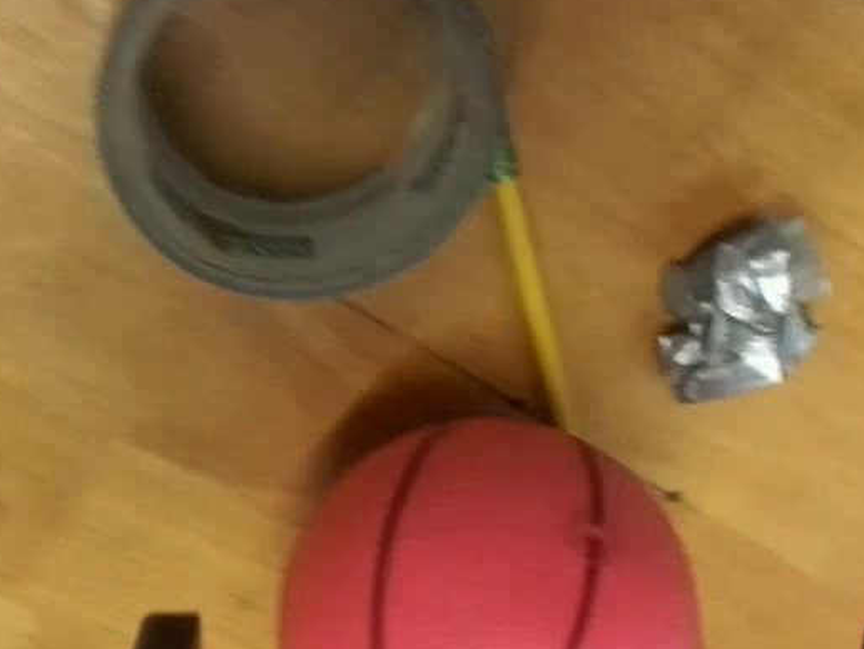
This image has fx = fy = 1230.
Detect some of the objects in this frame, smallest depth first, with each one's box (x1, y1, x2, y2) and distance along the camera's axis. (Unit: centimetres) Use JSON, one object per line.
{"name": "crumpled silver foil", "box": [658, 219, 827, 403], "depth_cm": 34.3}
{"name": "yellow pencil", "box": [495, 151, 582, 435], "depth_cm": 34.4}

